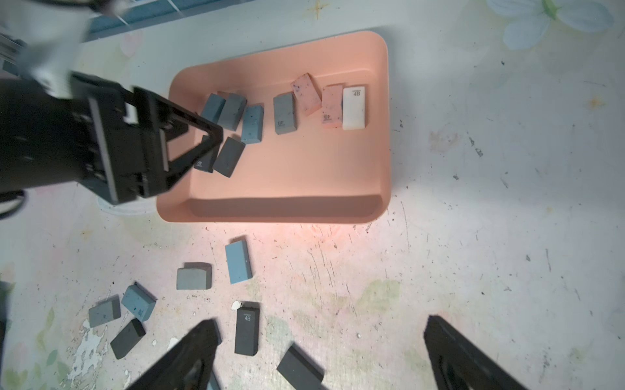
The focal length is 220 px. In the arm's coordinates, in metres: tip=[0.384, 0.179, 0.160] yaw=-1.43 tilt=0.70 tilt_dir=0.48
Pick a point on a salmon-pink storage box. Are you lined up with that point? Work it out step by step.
Salmon-pink storage box: at (313, 175)
Spot straight below the gripper: (352, 278)
Error right in the picture ≈ -0.043 m
Error up in the picture ≈ 0.109 m
Picture right, in the arm's axes = (cos(yaw), sin(yaw)) = (cos(-1.43), sin(-1.43)) = (0.140, -0.990)
Picture up, in the arm's axes = (-sin(yaw), cos(yaw)) = (0.990, 0.140)
Move = error right · picture right + error up · picture up = -0.043 · (0.140, -0.990) + 0.109 · (0.990, 0.140) = (0.102, 0.058) m
Goal = tip + move = (0.384, 0.179) + (0.102, 0.058) = (0.486, 0.237) m
Distance to move = √(0.102² + 0.058²) = 0.117 m
Lined up (within 0.02 m)? 0.117 ≥ 0.02, so no
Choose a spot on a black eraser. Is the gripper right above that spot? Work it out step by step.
Black eraser: at (248, 314)
Spot straight below the gripper: (352, 278)
Error right in the picture ≈ -0.118 m
Error up in the picture ≈ -0.042 m
Picture right, in the arm's axes = (cos(yaw), sin(yaw)) = (cos(-1.43), sin(-1.43)) = (0.140, -0.990)
Picture up, in the arm's axes = (-sin(yaw), cos(yaw)) = (0.990, 0.140)
Move = error right · picture right + error up · picture up = -0.118 · (0.140, -0.990) + (-0.042) · (0.990, 0.140) = (-0.058, 0.111) m
Goal = tip + move = (0.384, 0.179) + (-0.058, 0.111) = (0.326, 0.290) m
Distance to move = √((-0.058)² + 0.111²) = 0.125 m
Lined up (within 0.02 m)? 0.125 ≥ 0.02, so no
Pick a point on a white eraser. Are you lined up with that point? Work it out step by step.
White eraser: at (354, 92)
Spot straight below the gripper: (352, 278)
Error right in the picture ≈ 0.010 m
Error up in the picture ≈ 0.196 m
Picture right, in the arm's axes = (cos(yaw), sin(yaw)) = (cos(-1.43), sin(-1.43)) = (0.140, -0.990)
Picture up, in the arm's axes = (-sin(yaw), cos(yaw)) = (0.990, 0.140)
Move = error right · picture right + error up · picture up = 0.010 · (0.140, -0.990) + 0.196 · (0.990, 0.140) = (0.195, 0.018) m
Goal = tip + move = (0.384, 0.179) + (0.195, 0.018) = (0.579, 0.197) m
Distance to move = √(0.195² + 0.018²) = 0.196 m
Lined up (within 0.02 m)? 0.196 ≥ 0.02, so no
